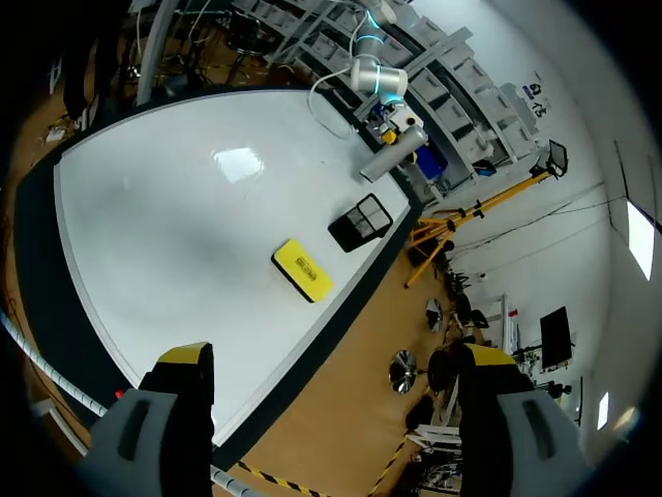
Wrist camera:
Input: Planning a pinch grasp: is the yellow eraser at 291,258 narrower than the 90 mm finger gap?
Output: yes
